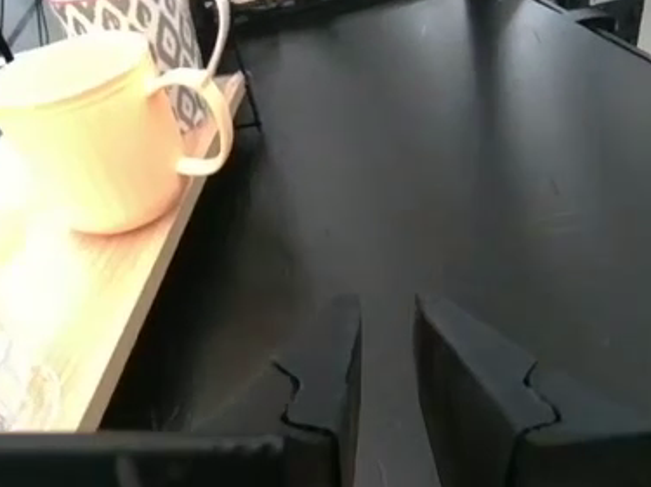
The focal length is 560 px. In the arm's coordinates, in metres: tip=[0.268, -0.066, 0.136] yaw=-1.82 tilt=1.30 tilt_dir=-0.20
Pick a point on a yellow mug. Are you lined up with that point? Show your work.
Yellow mug: at (75, 101)
Spot straight below the gripper: below the image
Gap right in the image ≈ -0.134 m
Gap up in the image ≈ 0.164 m
Image right, in the arm's axes = (cos(yaw), sin(yaw)) = (cos(-1.82), sin(-1.82)) = (-0.247, -0.969)
Image up, in the arm's axes = (-sin(yaw), cos(yaw)) = (0.969, -0.247)
Move = gap right × image right + gap up × image up = -0.134 × (-0.247, -0.969) + 0.164 × (0.969, -0.247) = (0.192, 0.089) m
New position = tip + move = (0.268, -0.066) + (0.192, 0.089) = (0.460, 0.023) m
Length of the move = √(0.192² + 0.089²) = 0.212 m
Lined up (within 0.02 m)? 0.212 ≥ 0.02, so no
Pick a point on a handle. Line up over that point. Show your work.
Handle: at (195, 78)
Spot straight below the gripper: below the image
Gap right in the image ≈ -0.084 m
Gap up in the image ≈ 0.187 m
Image right, in the arm's axes = (cos(yaw), sin(yaw)) = (cos(-1.82), sin(-1.82)) = (-0.247, -0.969)
Image up, in the arm's axes = (-sin(yaw), cos(yaw)) = (0.969, -0.247)
Move = gap right × image right + gap up × image up = -0.084 × (-0.247, -0.969) + 0.187 × (0.969, -0.247) = (0.202, 0.035) m
New position = tip + move = (0.268, -0.066) + (0.202, 0.035) = (0.470, -0.031) m
Length of the move = √(0.202² + 0.035²) = 0.205 m
Lined up before moving (within 0.02 m)? 0.205 ≥ 0.02, so no
